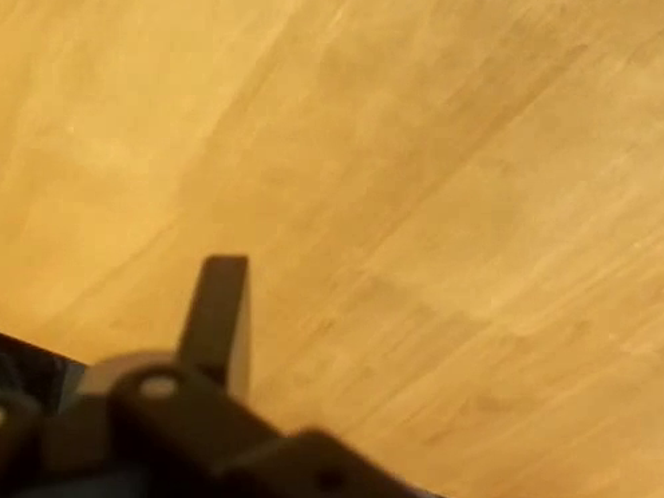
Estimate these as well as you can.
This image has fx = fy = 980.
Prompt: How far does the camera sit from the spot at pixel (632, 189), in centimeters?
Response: ~40.8 cm

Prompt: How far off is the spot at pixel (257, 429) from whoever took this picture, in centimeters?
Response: ~10.8 cm

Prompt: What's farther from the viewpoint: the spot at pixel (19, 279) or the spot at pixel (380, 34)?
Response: The spot at pixel (19, 279)

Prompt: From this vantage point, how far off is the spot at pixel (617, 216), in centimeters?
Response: ~42.1 cm

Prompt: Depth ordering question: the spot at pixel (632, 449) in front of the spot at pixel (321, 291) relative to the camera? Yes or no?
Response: No

